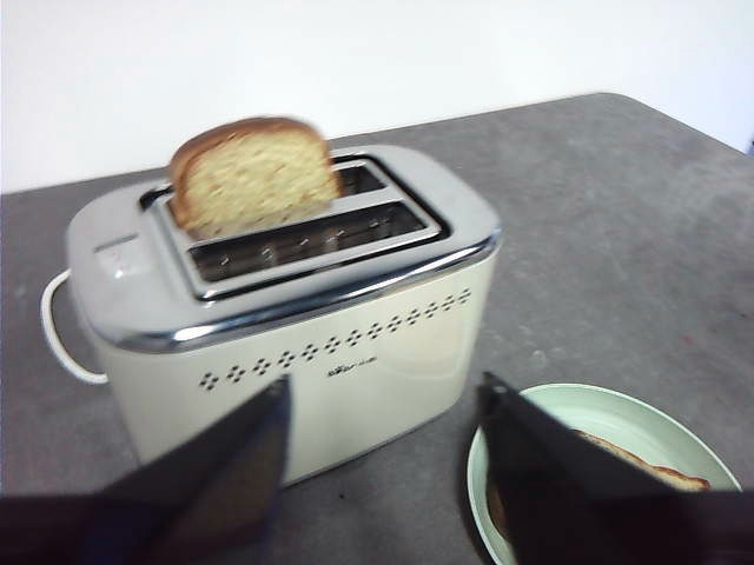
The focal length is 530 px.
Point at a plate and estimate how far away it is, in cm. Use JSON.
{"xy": [603, 412], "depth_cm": 44.3}
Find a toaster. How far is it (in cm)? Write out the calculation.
Position in the image: (355, 300)
Opposite edges: (97, 353), (487, 287)
Span in pixels = √((487 - 97)² + (353 - 287)²) = 396 px
True span ≈ 22.4 cm
Distance = focal length × true span / span in pixels = 530 × 22.4 / 396 = 30.0 cm
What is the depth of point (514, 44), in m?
0.883
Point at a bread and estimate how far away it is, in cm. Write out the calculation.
Position in the image: (252, 173)
Opposite edges: (175, 193), (328, 155)
Span in pixels = √((328 - 175)² + (193 - 155)²) = 158 px
True span ≈ 9.6 cm
Distance = focal length × true span / span in pixels = 530 × 9.6 / 158 = 32.2 cm
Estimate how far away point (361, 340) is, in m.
0.305
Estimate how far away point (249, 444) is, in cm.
10.1
